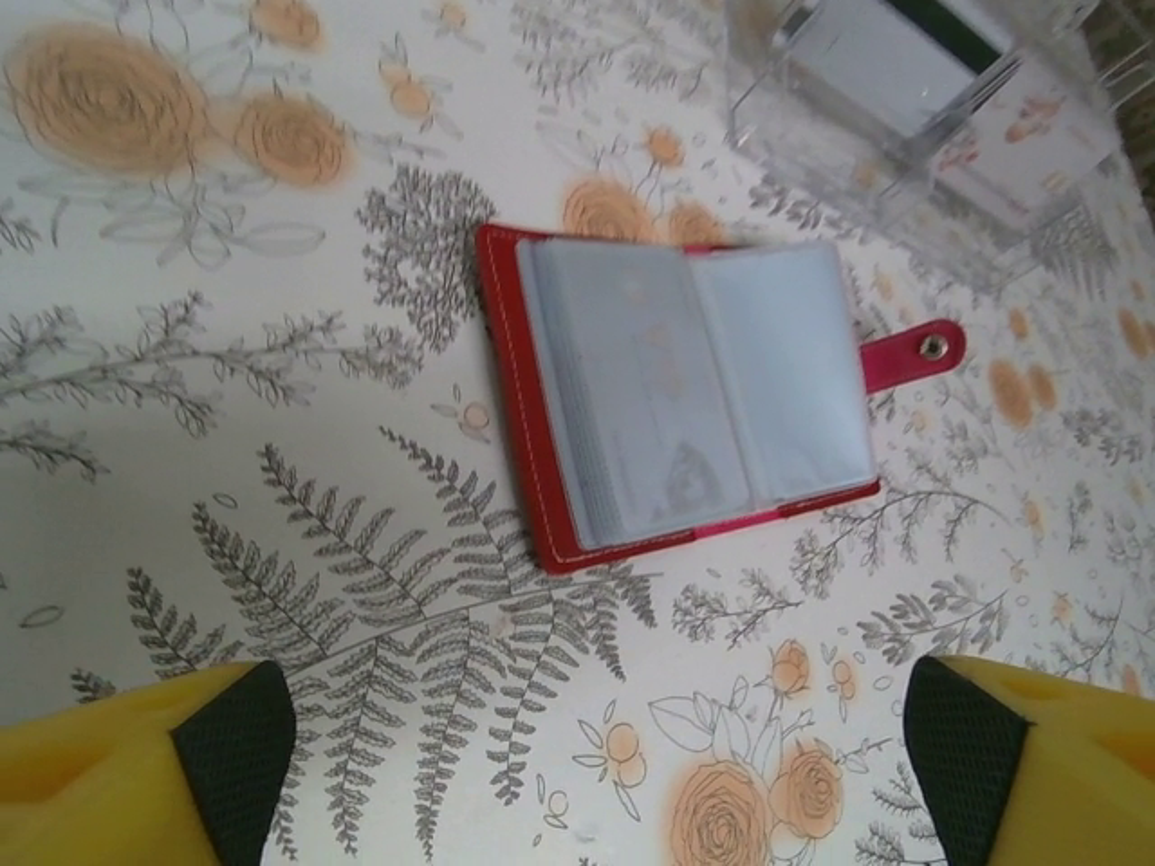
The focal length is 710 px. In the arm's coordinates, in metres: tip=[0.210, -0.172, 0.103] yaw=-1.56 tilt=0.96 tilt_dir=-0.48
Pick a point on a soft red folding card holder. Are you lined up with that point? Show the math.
Soft red folding card holder: pixel (526, 435)
Going straight down, the gripper lands at: (383, 694)
Offset right in the picture: about 0.032 m
Offset up in the picture: about 0.068 m
Picture right, in the arm's axes = (cos(yaw), sin(yaw)) = (cos(-1.56), sin(-1.56)) = (0.011, -1.000)
Picture up, in the arm's axes = (-sin(yaw), cos(yaw)) = (1.000, 0.011)
Move = offset right * picture right + offset up * picture up = 0.032 * (0.011, -1.000) + 0.068 * (1.000, 0.011) = (0.068, -0.031) m
New position = tip + move = (0.210, -0.172) + (0.068, -0.031) = (0.278, -0.203) m
Length of the move = sqrt(0.068^2 + (-0.031)^2) = 0.075 m
Lined up (within 0.02 m)? 0.075 >= 0.02, so no
